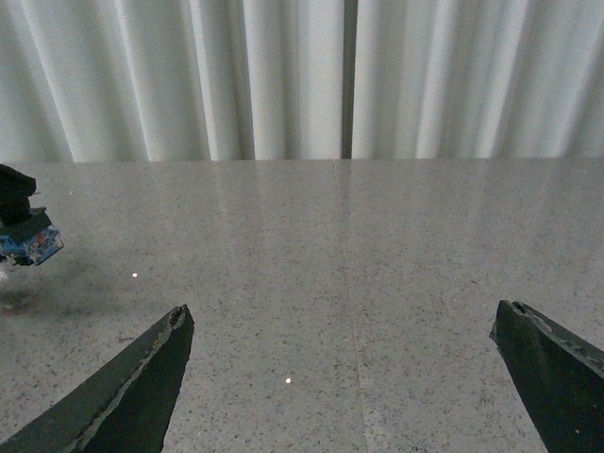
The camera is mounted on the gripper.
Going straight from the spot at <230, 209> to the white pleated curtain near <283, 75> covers 27.8 centimetres.
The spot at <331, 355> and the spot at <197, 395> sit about 10.3 centimetres from each other.
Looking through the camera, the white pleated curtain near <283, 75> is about 64.7 centimetres away.
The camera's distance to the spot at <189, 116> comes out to 70.2 centimetres.
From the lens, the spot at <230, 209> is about 51.8 centimetres away.
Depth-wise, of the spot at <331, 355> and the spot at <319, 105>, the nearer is the spot at <331, 355>.
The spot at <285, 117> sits 68.6 centimetres from the camera.
